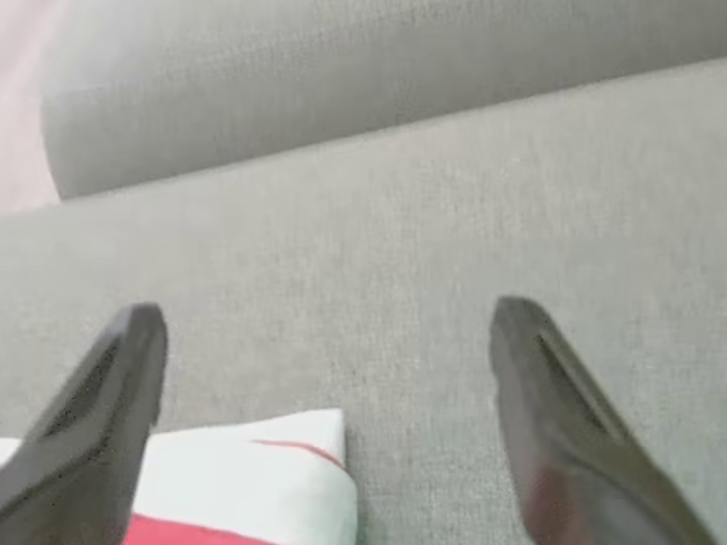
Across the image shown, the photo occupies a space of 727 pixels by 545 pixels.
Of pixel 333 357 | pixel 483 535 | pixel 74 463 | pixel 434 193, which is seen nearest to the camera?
pixel 74 463

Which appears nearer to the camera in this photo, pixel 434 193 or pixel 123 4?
pixel 434 193

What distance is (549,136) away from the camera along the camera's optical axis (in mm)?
327

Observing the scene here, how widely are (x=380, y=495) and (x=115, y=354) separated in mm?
140

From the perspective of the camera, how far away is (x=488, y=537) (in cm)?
20.9

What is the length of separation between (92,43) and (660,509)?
0.560 meters

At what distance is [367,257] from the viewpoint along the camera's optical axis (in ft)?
0.969

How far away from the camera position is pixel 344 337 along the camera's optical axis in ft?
0.880

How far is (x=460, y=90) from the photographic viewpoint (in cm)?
49.4

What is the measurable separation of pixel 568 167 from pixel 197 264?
0.488 feet

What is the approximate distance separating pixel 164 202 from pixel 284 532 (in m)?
0.216

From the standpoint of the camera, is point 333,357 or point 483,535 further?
point 333,357

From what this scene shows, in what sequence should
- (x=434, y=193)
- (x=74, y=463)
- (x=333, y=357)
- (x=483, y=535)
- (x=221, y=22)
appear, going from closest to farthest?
(x=74, y=463) → (x=483, y=535) → (x=333, y=357) → (x=434, y=193) → (x=221, y=22)

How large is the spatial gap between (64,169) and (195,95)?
0.124m

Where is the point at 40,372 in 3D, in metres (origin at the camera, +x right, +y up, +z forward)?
(-0.122, -0.038, 0.298)

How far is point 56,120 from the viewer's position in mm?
562

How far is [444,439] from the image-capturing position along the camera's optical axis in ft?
0.761

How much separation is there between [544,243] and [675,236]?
41 millimetres

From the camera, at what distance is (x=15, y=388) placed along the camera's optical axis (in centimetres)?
29.6

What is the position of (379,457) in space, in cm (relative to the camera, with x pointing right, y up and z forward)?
(0.4, -5.3, 23.3)

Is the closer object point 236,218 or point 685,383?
point 685,383

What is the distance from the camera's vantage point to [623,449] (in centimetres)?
9.1

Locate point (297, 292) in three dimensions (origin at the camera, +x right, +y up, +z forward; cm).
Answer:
(-2.4, -0.7, 29.2)
